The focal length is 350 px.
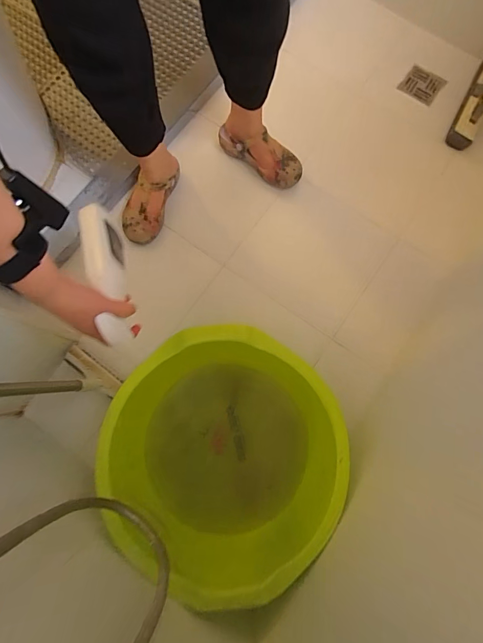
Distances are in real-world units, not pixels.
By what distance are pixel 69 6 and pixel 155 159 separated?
320 millimetres

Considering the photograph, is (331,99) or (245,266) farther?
(331,99)

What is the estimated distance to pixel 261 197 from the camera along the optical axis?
923mm

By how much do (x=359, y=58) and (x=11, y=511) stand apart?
4.829ft

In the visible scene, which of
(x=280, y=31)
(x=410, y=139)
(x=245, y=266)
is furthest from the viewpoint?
(x=410, y=139)

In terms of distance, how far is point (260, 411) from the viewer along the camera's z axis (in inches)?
30.32

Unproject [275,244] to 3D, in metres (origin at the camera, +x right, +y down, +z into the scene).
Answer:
(0.087, -0.198, 0.909)

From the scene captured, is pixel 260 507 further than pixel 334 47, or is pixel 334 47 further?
pixel 334 47

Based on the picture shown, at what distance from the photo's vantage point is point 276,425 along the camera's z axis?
758mm

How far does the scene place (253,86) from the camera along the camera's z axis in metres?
0.72

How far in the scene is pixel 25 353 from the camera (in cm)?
68.3

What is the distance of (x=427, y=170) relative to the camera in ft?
3.31

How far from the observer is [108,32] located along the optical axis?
53.5 cm

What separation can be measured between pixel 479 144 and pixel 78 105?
1.11m

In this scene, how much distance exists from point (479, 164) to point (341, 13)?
632 mm

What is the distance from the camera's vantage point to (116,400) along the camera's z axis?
0.59m

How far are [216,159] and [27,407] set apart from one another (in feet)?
2.37

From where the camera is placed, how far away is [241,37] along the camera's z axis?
629mm

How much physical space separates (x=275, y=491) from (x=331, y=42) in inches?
50.76

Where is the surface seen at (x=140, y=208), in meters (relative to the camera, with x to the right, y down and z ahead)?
(-0.236, -0.264, 0.831)

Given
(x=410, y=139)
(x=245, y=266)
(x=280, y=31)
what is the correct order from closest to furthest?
(x=280, y=31) < (x=245, y=266) < (x=410, y=139)

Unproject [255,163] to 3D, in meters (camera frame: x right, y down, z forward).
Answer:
(0.034, -0.392, 0.881)

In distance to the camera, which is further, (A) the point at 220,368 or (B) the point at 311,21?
(B) the point at 311,21
